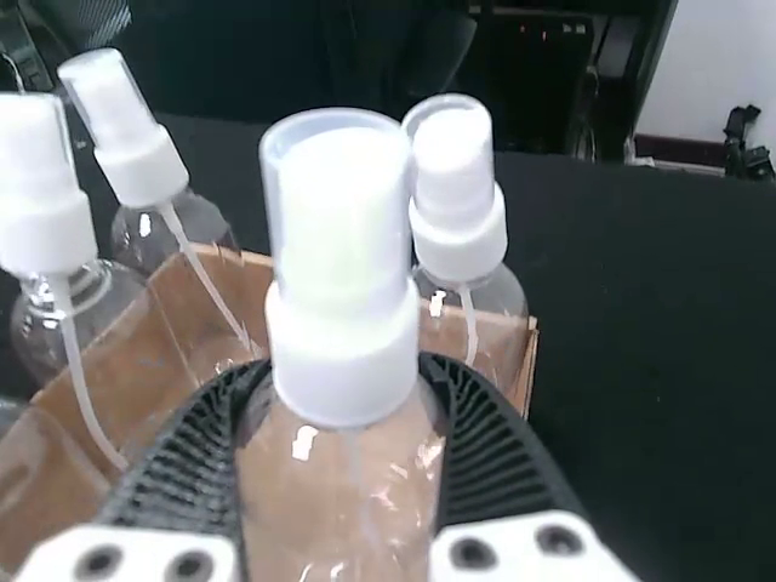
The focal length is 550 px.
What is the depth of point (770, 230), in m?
0.292
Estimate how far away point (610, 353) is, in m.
0.247
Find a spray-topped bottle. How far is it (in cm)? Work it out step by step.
Location: (163, 221)
Endpoints: (111, 241), (192, 190)
Size in the image = √((192 − 111)² + (241 − 190)²) = 96 px
Actual size ≈ 3.1 cm
Distance from the camera = focal length × actual size ÷ size in the image = 550 × 3.1 ÷ 96 = 17.8 cm
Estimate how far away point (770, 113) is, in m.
1.235
